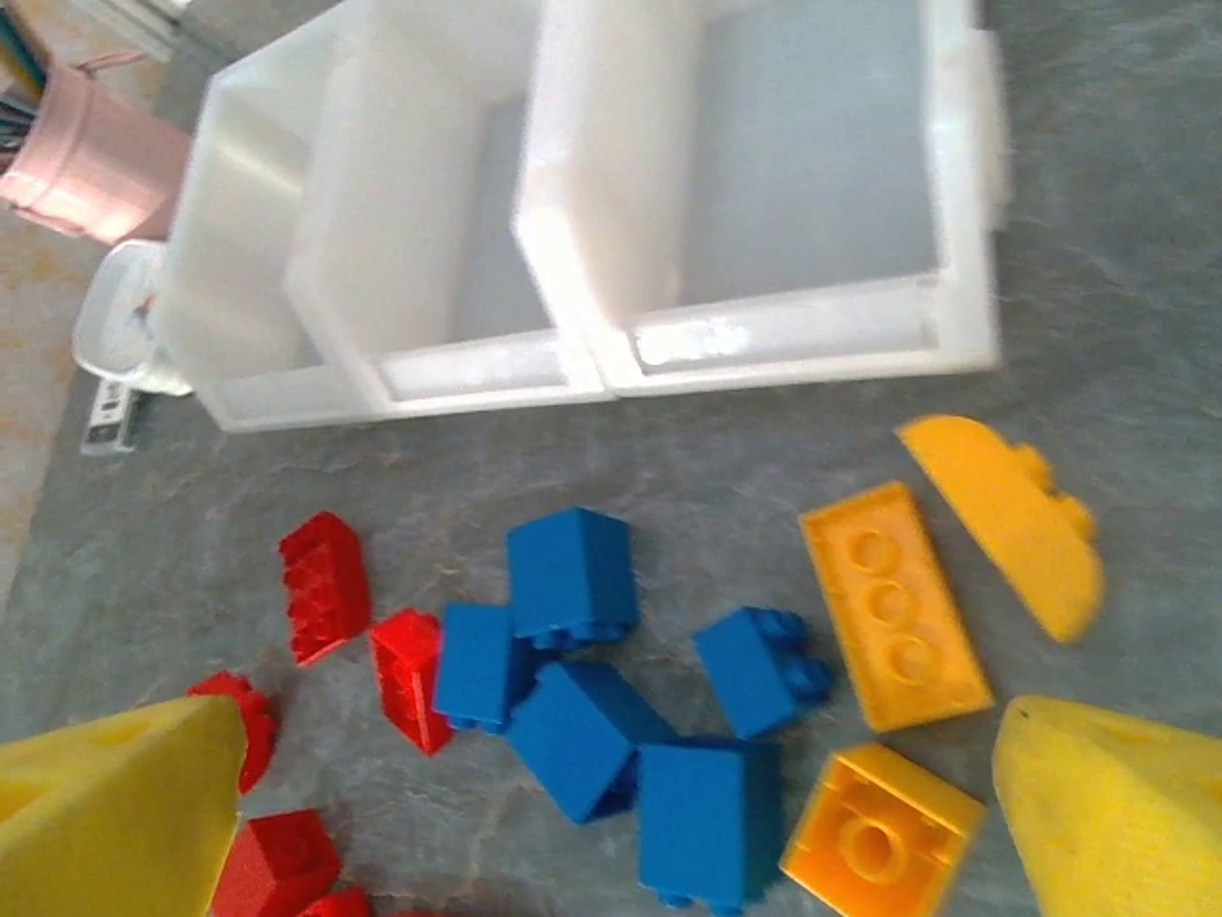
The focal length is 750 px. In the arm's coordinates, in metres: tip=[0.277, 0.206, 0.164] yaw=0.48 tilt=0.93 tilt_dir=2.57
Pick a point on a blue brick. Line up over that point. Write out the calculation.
Blue brick: at (766, 679)
Going straight down, the gripper lands at: (900, 712)
Gap right in the image ≈ -0.030 m
Gap up in the image ≈ 0.010 m
Image right, in the arm's axes = (cos(yaw), sin(yaw)) = (cos(0.48), sin(0.48)) = (0.887, 0.462)
Image up, in the arm's axes = (-sin(yaw), cos(yaw)) = (-0.462, 0.887)
Move = gap right × image right + gap up × image up = -0.030 × (0.887, 0.462) + 0.010 × (-0.462, 0.887) = (-0.031, -0.005) m
New position = tip + move = (0.277, 0.206) + (-0.031, -0.005) = (0.246, 0.201) m
Distance to move = √((-0.031)² + (-0.005)²) = 0.031 m
Lined up before moving (within 0.02 m)? 0.031 ≥ 0.02, so no
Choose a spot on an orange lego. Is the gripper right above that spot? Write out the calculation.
Orange lego: at (1033, 530)
Going straight down, the gripper lands at: (900, 712)
Gap right in the image ≈ 0.041 m
Gap up in the image ≈ 0.043 m
Image right, in the arm's axes = (cos(yaw), sin(yaw)) = (cos(0.48), sin(0.48)) = (0.887, 0.462)
Image up, in the arm's axes = (-sin(yaw), cos(yaw)) = (-0.462, 0.887)
Move = gap right × image right + gap up × image up = 0.041 × (0.887, 0.462) + 0.043 × (-0.462, 0.887) = (0.017, 0.057) m
New position = tip + move = (0.277, 0.206) + (0.017, 0.057) = (0.294, 0.263) m
Distance to move = √(0.017² + 0.057²) = 0.059 m
Lined up (within 0.02 m)? 0.059 ≥ 0.02, so no
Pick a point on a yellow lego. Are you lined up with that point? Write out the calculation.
Yellow lego: at (913, 669)
Going straight down, the gripper lands at: (900, 712)
Gap right in the image ≈ 0.004 m
Gap up in the image ≈ 0.012 m
Image right, in the arm's axes = (cos(yaw), sin(yaw)) = (cos(0.48), sin(0.48)) = (0.887, 0.462)
Image up, in the arm's axes = (-sin(yaw), cos(yaw)) = (-0.462, 0.887)
Move = gap right × image right + gap up × image up = 0.004 × (0.887, 0.462) + 0.012 × (-0.462, 0.887) = (-0.002, 0.012) m
New position = tip + move = (0.277, 0.206) + (-0.002, 0.012) = (0.275, 0.218) m
Distance to move = √((-0.002)² + 0.012²) = 0.012 m
Lined up (within 0.02 m)? 0.012 < 0.02, so yes
